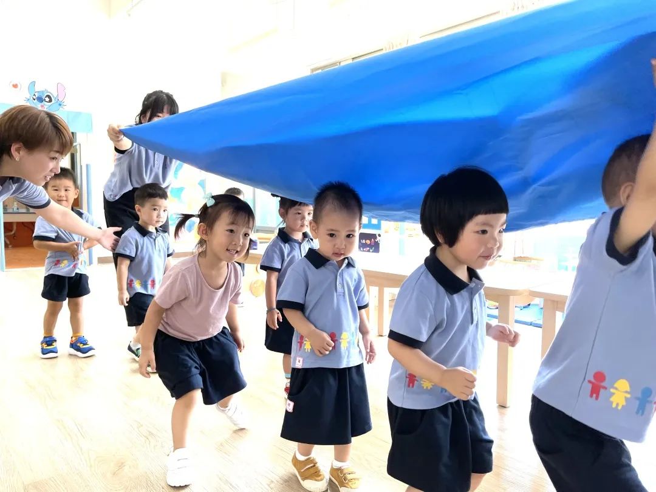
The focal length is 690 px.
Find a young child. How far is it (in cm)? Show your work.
Location: (200, 325)
Opposite edges: (177, 486), (220, 195)
Size in pixels = √((220 - 177)² + (486 - 195)²) = 294 px
Actual size ≈ 86.4 cm
Depth = focal length × actual size / size in pixels = 690 × 86.4 / 294 = 202.8 cm
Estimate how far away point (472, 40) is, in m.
1.328
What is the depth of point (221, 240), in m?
1.952
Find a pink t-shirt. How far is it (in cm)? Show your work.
Location: (196, 300)
Opposite edges: (159, 325), (240, 272)
Size in pixels = √((240 - 159)² + (325 - 272)²) = 97 px
Actual size ≈ 28.6 cm
Depth = focal length × actual size / size in pixels = 690 × 28.6 / 97 = 203.4 cm
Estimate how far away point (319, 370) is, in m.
1.898
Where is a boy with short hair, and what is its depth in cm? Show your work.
Location: (64, 268)
Opposite edges: (62, 167), (68, 353)
Size in pixels = √((68 - 62)² + (353 - 167)²) = 186 px
Actual size ≈ 84.3 cm
Depth = focal length × actual size / size in pixels = 690 × 84.3 / 186 = 312.7 cm
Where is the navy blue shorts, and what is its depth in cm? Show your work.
Location: (327, 406)
Opposite edges: (283, 424), (366, 389)
Size in pixels = √((366 - 283)² + (424 - 389)²) = 90 px
Actual size ≈ 24.7 cm
Depth = focal length × actual size / size in pixels = 690 × 24.7 / 90 = 189.4 cm
